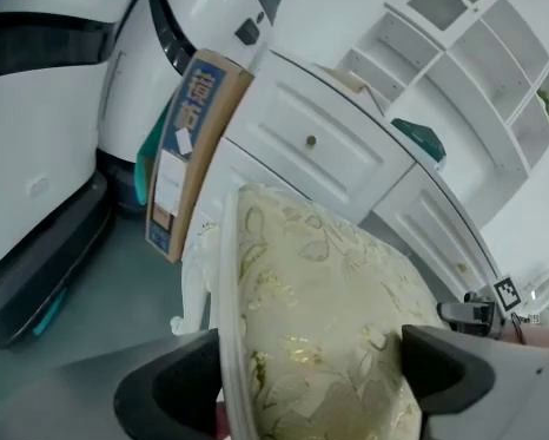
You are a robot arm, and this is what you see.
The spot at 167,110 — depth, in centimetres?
44.8 cm

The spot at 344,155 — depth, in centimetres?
35.7 cm

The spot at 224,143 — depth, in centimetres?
45.1 cm

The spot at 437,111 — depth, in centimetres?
60.5 cm

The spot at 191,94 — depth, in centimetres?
40.4 cm

